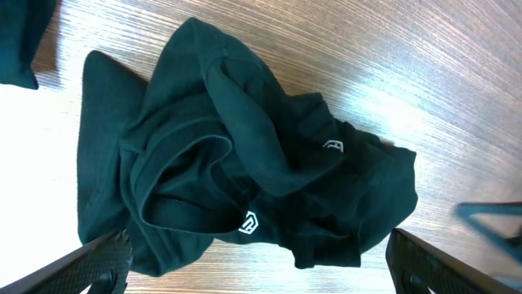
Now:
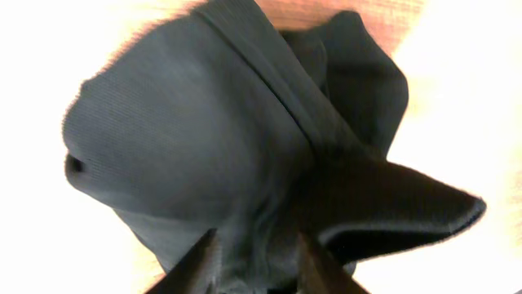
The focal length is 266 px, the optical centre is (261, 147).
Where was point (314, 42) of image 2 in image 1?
[397, 151]
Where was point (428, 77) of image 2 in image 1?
[445, 182]
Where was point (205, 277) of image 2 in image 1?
on the gripper
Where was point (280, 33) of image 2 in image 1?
[383, 142]
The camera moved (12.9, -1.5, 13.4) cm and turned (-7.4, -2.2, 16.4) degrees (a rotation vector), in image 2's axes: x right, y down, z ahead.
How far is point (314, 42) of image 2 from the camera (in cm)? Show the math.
Same point in image 1: (397, 151)
Lens distortion: small
Corrected for the turn = (397, 151) rotated by (7.4, 2.2, -16.4) degrees = (403, 75)
Shift in x = 403 - 314 = 89 px
Pixels from centre = 403 - 261 = 142 px
Depth = (focal length · move right - pixels from centre · move ahead) / shift = (266 · 12.9 - 142 · 13.4) / 89 = (3431.4 - 1902.8) / 89 = 1528.6 / 89 = 17.2 cm
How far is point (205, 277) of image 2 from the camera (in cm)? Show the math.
Same point in image 1: it moves with the camera, so can't triangulate
Estimated depth ≈ 7.3 cm
